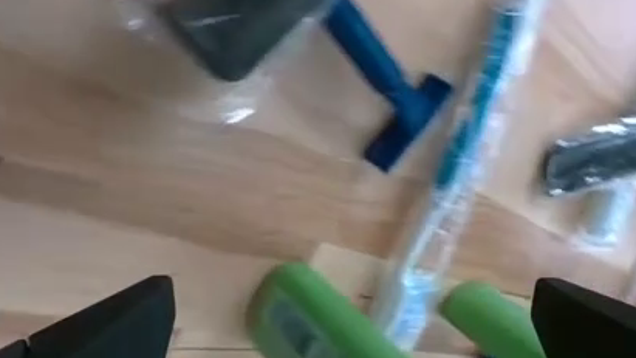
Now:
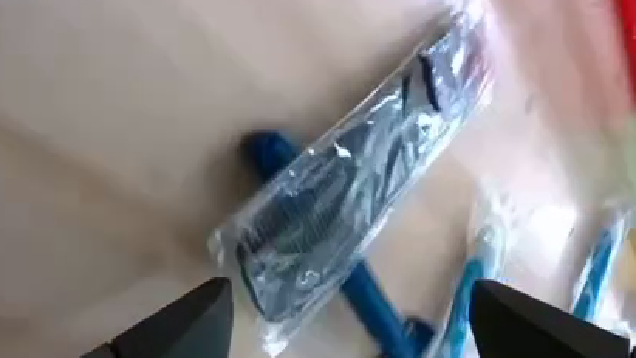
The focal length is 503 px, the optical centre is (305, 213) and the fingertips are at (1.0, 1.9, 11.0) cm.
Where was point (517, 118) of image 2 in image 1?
out of view
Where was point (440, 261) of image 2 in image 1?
[461, 11]
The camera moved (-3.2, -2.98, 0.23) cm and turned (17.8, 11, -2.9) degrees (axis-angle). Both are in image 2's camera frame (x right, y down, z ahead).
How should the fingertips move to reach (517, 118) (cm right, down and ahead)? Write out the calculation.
Match in image 1: out of view, so can't triangulate
Estimated depth: about 21.9 cm
Right of the camera = (x - centre x) * depth / focal length = (517 - 305) * 21.9 / 503 = 9.2 cm
Down from the camera = (y - centre y) * depth / focal length = (118 - 213) * 21.9 / 503 = -4.1 cm
From the fingertips = (right, down, depth) - fingertips = (9.2, -4.1, 21.9) - (1.0, 1.9, 11.0) = (8.2, -6.0, 10.9) cm
Between the fingers? no
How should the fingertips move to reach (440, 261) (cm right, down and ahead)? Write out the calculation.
Match in image 1: (461, 11)
Lens distortion: small
Without the rotation = (461, 11) rotated by (-17.8, -11, 2.9) degrees = (358, 187)
Shift in x = 358 - 440 = -82 px
Pixels from centre = 358 - 305 = 53 px
Depth = (focal length * move right - pixels from centre * move ahead) / shift = (503 * (-3.2) - 53 * 0.23) / (-82) = (-1609.6 - 12.19) / (-82) = -1621.79 / (-82) = 19.8 cm
Right of the camera = (x - centre x) * depth / focal length = (440 - 305) * 19.8 / 503 = 5.3 cm
Down from the camera = (y - centre y) * depth / focal length = (261 - 213) * 19.8 / 503 = 1.9 cm
From the fingertips = (right, down, depth) - fingertips = (5.3, 1.9, 19.8) - (1.0, 1.9, 11.0) = (4.3, 0.0, 8.8) cm
Between the fingers? no
